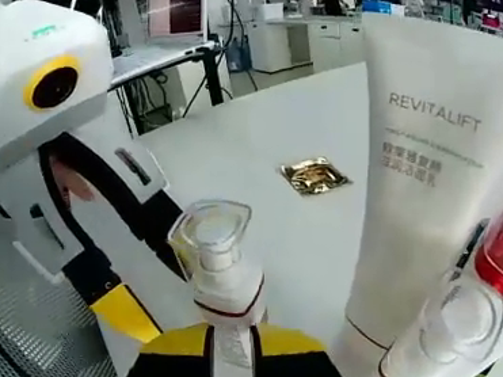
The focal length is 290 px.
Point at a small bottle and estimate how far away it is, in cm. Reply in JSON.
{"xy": [205, 237], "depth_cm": 10.2}
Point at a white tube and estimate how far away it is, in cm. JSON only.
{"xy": [452, 88], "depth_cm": 6.0}
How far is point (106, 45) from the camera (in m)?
0.10
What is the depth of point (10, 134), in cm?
9.2
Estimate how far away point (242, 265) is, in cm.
10.9
